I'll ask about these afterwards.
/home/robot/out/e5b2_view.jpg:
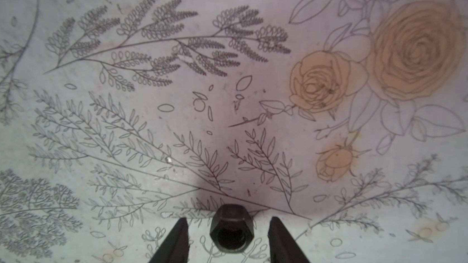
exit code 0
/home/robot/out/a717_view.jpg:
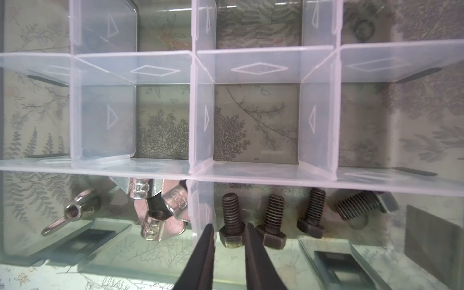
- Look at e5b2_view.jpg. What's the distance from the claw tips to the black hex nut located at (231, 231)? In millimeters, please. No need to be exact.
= 6
